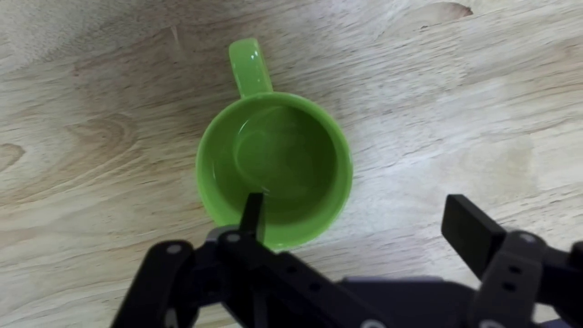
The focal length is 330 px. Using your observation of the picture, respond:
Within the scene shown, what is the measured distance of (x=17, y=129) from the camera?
27.0cm

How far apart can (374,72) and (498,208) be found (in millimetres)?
156

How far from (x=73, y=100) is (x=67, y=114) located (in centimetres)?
1.2

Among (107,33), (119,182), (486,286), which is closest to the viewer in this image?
(486,286)

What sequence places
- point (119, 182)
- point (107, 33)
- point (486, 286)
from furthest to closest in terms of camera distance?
point (119, 182) → point (107, 33) → point (486, 286)

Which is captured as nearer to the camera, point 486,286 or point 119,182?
point 486,286

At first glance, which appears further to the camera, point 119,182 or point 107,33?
point 119,182

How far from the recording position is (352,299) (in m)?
0.078

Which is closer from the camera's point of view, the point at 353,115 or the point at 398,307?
the point at 398,307

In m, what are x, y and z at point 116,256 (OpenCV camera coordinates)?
(-0.153, 0.078, 0.289)

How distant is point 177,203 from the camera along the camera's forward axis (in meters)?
0.280

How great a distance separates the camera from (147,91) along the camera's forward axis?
264mm

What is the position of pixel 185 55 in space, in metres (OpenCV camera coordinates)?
(-0.084, -0.086, 0.260)

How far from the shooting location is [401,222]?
0.931 ft

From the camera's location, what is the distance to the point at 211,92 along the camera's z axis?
26.4 centimetres

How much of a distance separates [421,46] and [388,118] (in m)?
0.060

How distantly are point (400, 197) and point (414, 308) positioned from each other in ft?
0.666

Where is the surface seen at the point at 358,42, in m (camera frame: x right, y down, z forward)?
(0.050, -0.096, 0.258)

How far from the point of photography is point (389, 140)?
27.2cm

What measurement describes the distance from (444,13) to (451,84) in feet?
0.176

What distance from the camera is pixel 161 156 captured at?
0.273 meters

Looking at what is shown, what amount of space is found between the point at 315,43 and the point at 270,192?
0.397ft

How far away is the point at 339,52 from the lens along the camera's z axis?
0.851 ft
